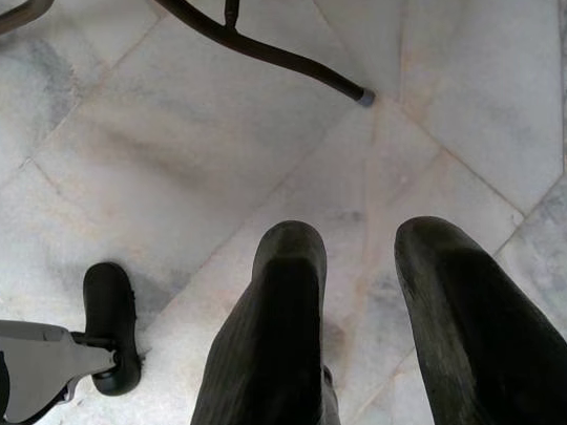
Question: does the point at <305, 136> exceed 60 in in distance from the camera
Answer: no

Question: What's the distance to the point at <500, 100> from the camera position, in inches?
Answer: ~25.7 in

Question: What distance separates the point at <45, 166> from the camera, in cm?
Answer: ~66.3 cm

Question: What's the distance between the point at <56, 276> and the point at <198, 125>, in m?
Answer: ~0.317 m

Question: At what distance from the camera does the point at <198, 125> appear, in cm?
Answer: ~65.8 cm

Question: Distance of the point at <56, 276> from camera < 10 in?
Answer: no

